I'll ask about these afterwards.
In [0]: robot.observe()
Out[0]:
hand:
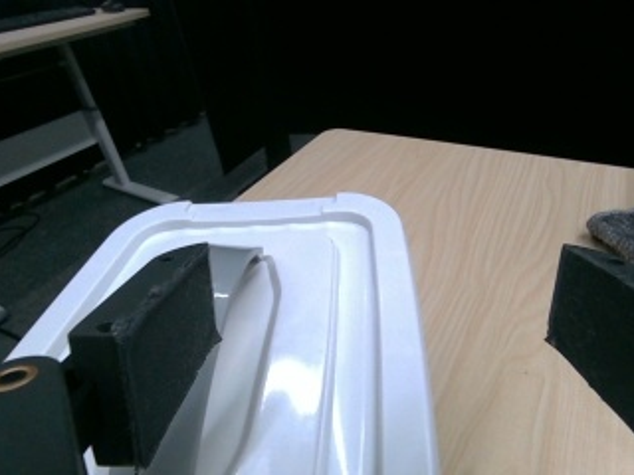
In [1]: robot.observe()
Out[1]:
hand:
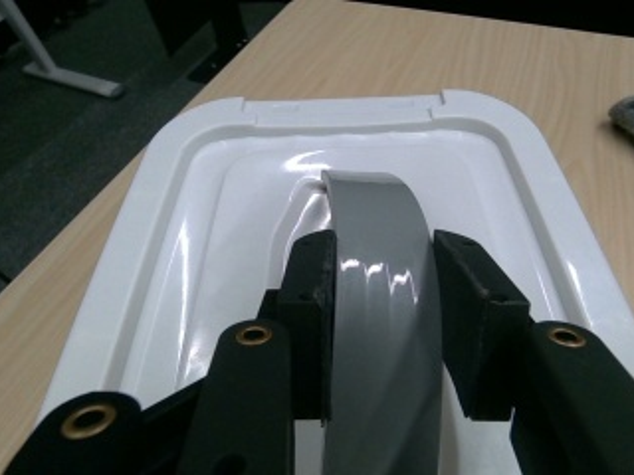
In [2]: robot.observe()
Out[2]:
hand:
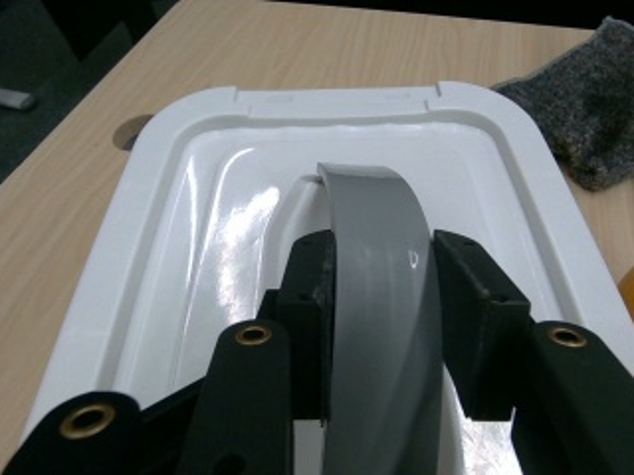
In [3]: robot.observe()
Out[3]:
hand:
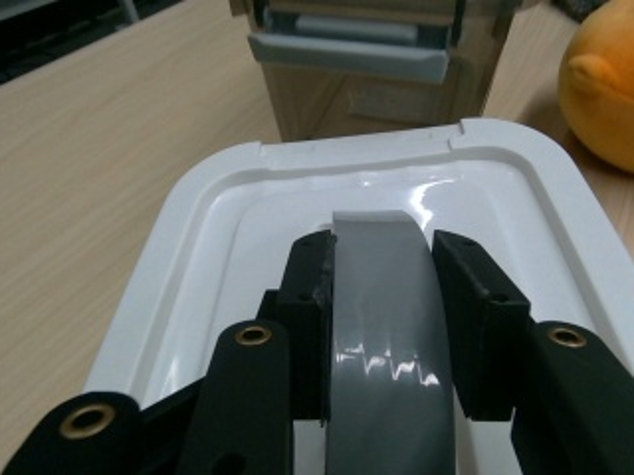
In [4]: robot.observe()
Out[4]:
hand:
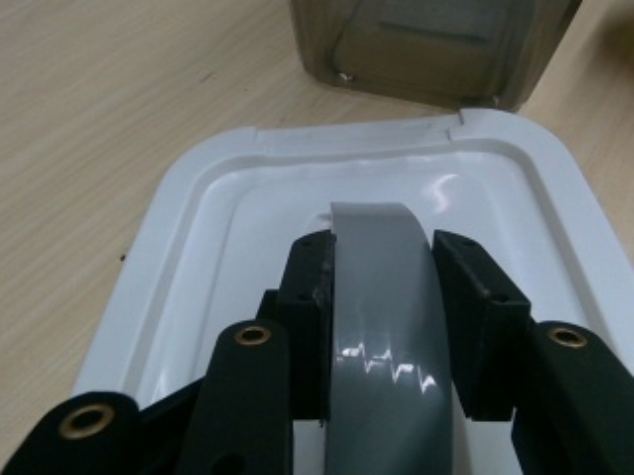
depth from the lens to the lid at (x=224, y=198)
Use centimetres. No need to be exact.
Relative to the camera, the lid at (x=224, y=198) sits at a depth of 19 cm.
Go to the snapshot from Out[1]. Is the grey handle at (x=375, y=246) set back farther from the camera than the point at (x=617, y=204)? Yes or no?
no
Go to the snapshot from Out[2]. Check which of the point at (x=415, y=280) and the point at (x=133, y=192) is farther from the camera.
Comparing how far the point at (x=415, y=280) and the point at (x=133, y=192) are from the camera, the farther is the point at (x=133, y=192).
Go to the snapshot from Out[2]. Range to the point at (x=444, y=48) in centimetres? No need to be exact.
From the look of it, the point at (x=444, y=48) is 44 cm from the camera.
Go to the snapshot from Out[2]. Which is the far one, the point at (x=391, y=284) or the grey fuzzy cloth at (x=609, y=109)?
Between the point at (x=391, y=284) and the grey fuzzy cloth at (x=609, y=109), the more distant from the lens is the grey fuzzy cloth at (x=609, y=109).
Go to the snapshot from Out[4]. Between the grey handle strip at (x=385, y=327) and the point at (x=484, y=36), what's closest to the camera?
Between the grey handle strip at (x=385, y=327) and the point at (x=484, y=36), the one closer to the camera is the grey handle strip at (x=385, y=327).
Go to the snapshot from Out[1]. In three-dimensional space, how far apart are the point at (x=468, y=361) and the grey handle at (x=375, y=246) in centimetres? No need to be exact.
The actual distance between the point at (x=468, y=361) and the grey handle at (x=375, y=246) is close to 3 cm.
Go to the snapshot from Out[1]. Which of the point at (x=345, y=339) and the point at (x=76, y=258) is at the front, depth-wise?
Comparing the point at (x=345, y=339) and the point at (x=76, y=258), the smaller distance from the camera belongs to the point at (x=345, y=339).
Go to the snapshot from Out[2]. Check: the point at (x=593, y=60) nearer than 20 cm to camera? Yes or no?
no
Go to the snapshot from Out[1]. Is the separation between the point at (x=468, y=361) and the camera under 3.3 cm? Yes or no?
no
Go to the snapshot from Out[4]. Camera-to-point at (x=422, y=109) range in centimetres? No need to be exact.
Seen from the camera, the point at (x=422, y=109) lies at a depth of 22 cm.
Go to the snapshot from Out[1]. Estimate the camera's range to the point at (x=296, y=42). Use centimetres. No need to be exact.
The z-distance from the camera to the point at (x=296, y=42) is 49 cm.
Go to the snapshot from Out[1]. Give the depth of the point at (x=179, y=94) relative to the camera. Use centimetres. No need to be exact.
The point at (x=179, y=94) has a depth from the camera of 162 cm.
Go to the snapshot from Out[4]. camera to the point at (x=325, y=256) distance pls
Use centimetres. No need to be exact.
The range from the camera to the point at (x=325, y=256) is 9 cm.
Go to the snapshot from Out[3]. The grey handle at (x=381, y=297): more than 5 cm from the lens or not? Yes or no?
yes
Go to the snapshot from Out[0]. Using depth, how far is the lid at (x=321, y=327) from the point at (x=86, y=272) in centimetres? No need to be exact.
As the crow flies, the lid at (x=321, y=327) to the point at (x=86, y=272) is 13 cm.
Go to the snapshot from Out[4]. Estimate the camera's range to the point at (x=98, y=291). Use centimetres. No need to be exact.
The range from the camera to the point at (x=98, y=291) is 17 cm.
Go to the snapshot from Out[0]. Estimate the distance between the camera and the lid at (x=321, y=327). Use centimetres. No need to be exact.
The lid at (x=321, y=327) sits 18 cm from the camera.
